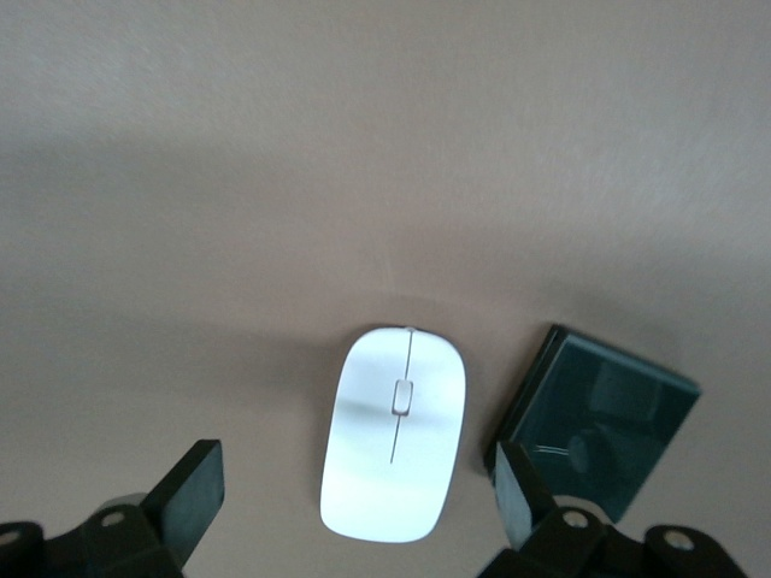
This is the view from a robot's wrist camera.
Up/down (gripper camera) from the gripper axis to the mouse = up
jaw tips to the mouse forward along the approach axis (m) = 0.030
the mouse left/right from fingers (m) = right: 0.015
